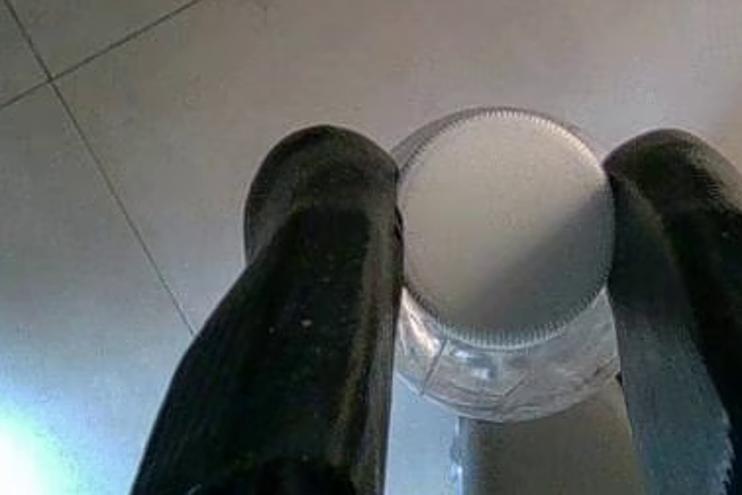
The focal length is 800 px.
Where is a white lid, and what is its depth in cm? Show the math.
Position in the image: (507, 203)
Edge pixels: (506, 110), (506, 344)
Apparent size = 344 − 110 = 234 px
Physical size ≈ 2.8 cm
Depth = focal length × physical size ÷ apparent size = 800 × 2.8 ÷ 234 = 9.6 cm
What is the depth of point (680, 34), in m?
0.630
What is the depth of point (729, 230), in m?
0.077
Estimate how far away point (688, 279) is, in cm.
7.2
